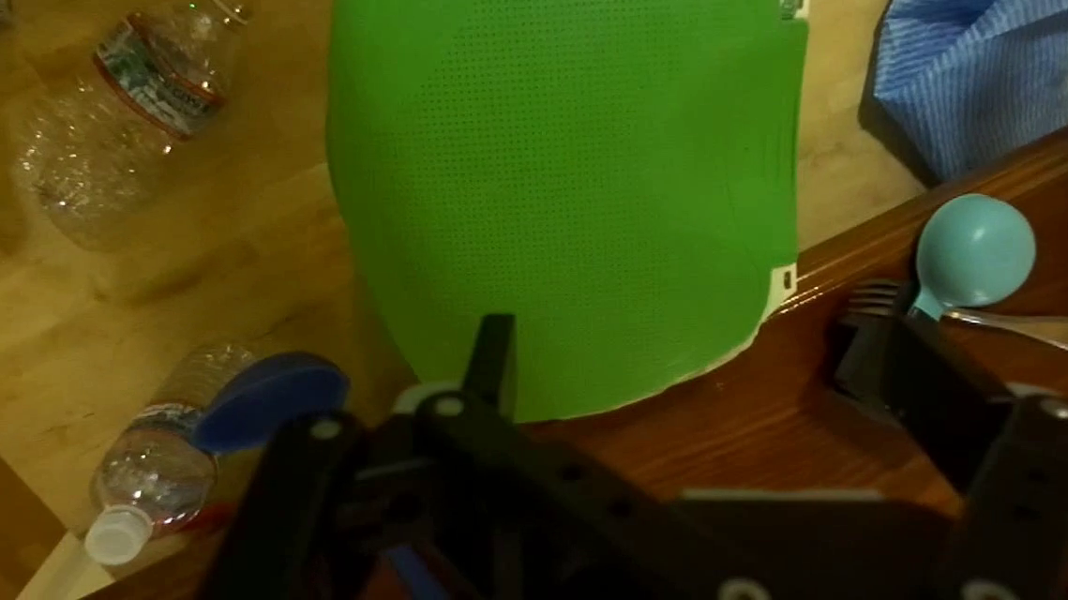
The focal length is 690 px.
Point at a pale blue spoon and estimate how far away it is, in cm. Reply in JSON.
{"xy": [974, 247], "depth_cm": 41.4}
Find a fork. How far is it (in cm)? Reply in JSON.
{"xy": [1041, 328], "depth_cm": 46.6}
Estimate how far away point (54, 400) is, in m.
0.535
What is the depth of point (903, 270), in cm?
44.2
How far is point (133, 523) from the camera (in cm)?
37.0
